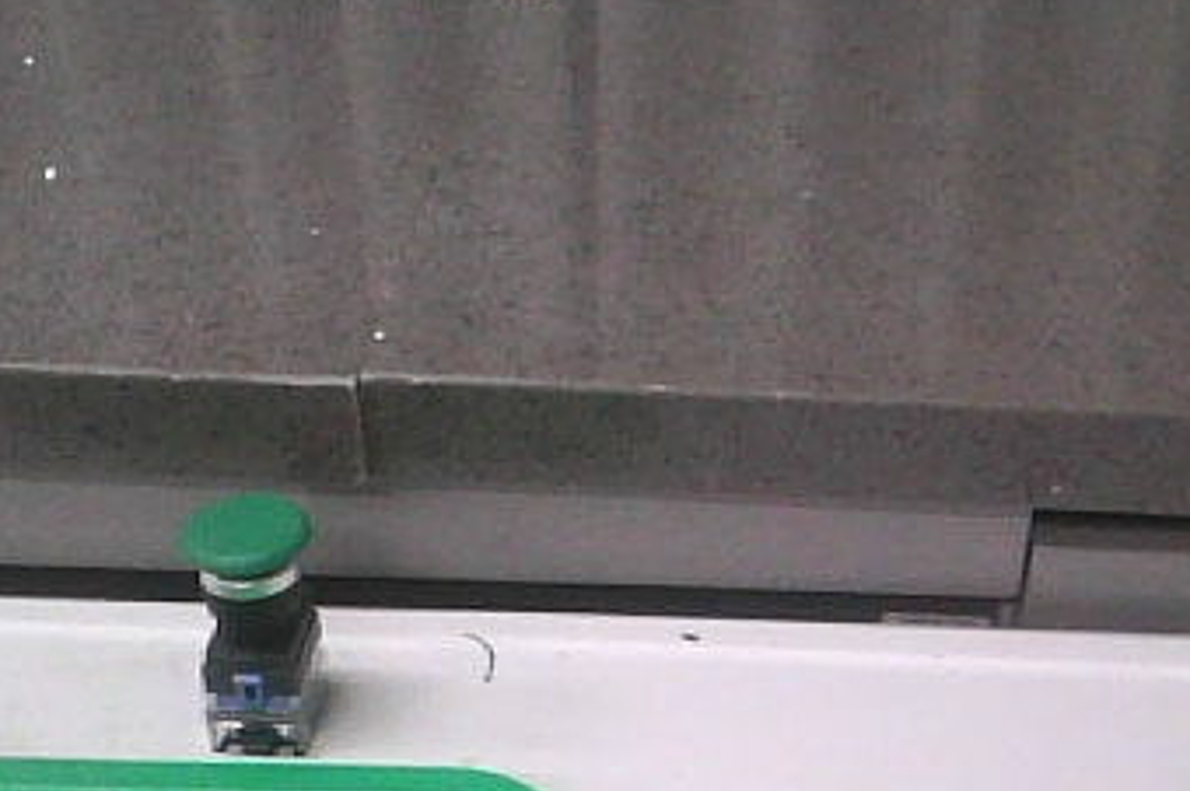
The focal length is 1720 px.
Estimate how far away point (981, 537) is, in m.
0.591
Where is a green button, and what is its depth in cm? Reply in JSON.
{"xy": [243, 540], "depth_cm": 50.7}
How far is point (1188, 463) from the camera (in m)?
0.564
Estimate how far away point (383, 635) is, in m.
0.590
